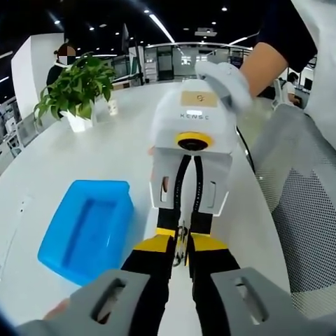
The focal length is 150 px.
- Distance of pixel (185,197) from camera < 50 centimeters? (Y/N)
- Y
- Measure the blue container near (85,231) to the potted plant near (78,88), straight line. [centimeters]
- Approx. 45.9 centimeters
- Give me the range from the camera to the potted plant near (78,88). [centimeters]
- Approx. 39.3 centimeters
- does the blue container near (85,231) sit closer to the lens than pixel (63,171) does
(Y/N)
- Y
- I'd like the distance from the camera to pixel (66,119). [centimeters]
- Approx. 88.9 centimeters
- Compute the depth of pixel (94,120) in camera coordinates. [centimeters]
- Approx. 61.7 centimeters
- What's the camera's distance to pixel (154,63)? [centimeters]
- Approx. 467.4 centimeters
- Give an estimate of the distance between pixel (122,183) and pixel (63,171). [centimeters]
- Approx. 27.7 centimeters
